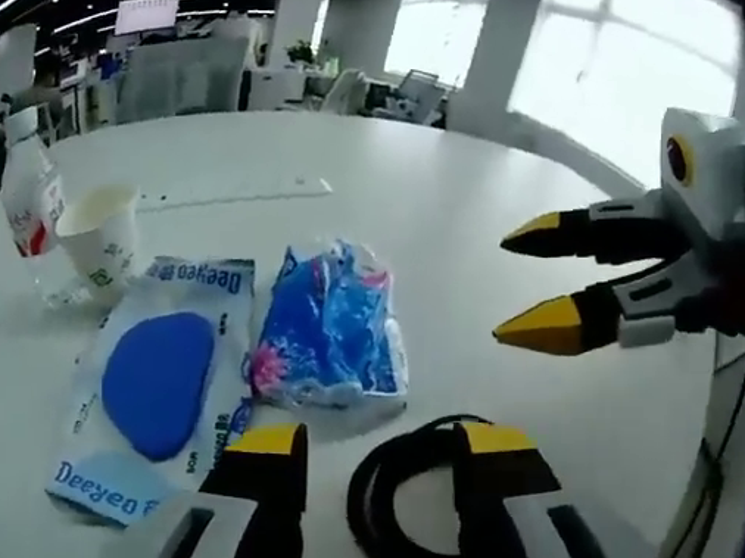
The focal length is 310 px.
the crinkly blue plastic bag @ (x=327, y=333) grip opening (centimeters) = 10
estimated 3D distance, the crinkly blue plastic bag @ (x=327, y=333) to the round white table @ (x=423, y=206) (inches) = 11
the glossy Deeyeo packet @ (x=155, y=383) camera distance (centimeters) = 16
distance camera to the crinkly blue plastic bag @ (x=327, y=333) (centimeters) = 21
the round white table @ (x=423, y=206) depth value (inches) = 17
